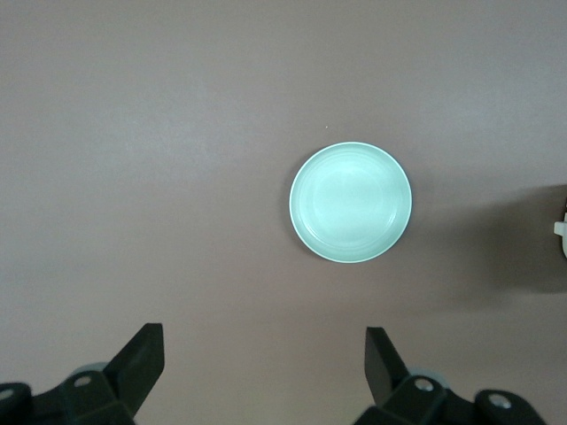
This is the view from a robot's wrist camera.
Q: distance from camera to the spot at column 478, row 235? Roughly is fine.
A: ~54cm
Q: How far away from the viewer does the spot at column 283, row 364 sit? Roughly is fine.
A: ~58cm
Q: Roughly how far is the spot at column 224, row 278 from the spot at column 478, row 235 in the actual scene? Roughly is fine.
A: ~41cm
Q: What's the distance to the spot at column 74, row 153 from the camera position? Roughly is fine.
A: ~54cm
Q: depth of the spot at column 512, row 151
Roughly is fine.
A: ~52cm
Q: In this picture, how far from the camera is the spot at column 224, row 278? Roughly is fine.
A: ~56cm
